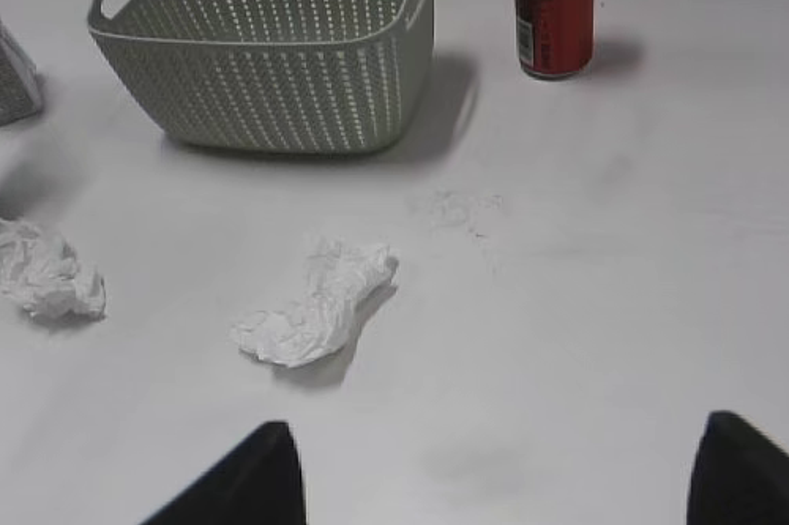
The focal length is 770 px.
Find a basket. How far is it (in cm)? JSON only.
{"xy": [256, 60], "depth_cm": 44.6}
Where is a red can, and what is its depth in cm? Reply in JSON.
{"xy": [554, 0], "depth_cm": 51.0}
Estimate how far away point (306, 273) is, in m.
0.440
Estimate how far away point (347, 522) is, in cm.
34.4
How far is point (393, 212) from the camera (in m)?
0.477
